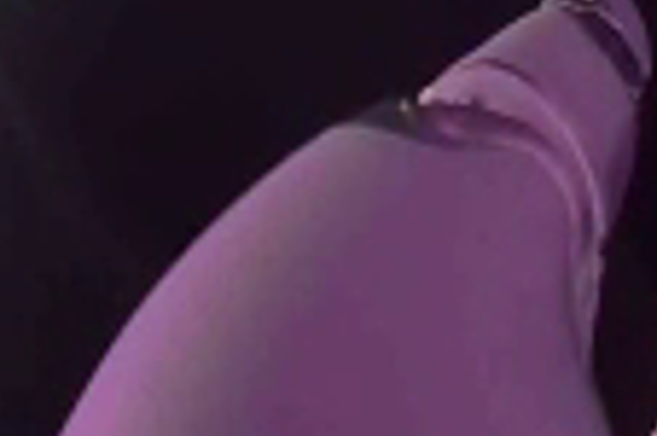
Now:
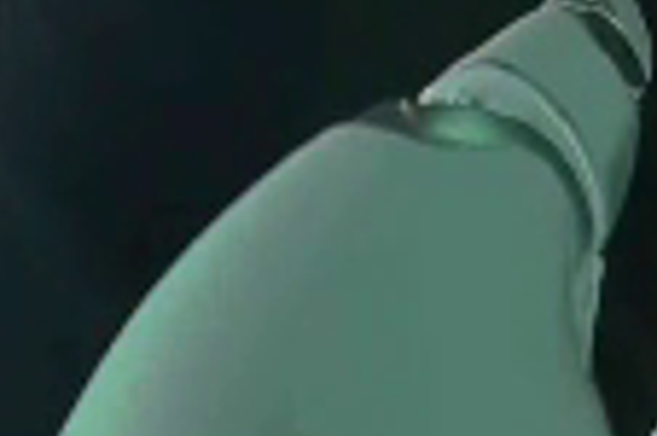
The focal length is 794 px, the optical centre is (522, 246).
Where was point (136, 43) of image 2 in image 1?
out of view
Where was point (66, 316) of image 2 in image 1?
[76, 250]
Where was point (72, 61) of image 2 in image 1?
out of view
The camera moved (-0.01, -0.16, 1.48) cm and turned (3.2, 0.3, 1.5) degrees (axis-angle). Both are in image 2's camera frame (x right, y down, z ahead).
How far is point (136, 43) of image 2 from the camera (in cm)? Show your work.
Same point in image 1: out of view, so can't triangulate
Depth ≈ 95.4 cm
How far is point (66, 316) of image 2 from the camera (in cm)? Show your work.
Same point in image 1: (76, 250)
Lens distortion: too large to triangulate
Depth ≈ 85.1 cm
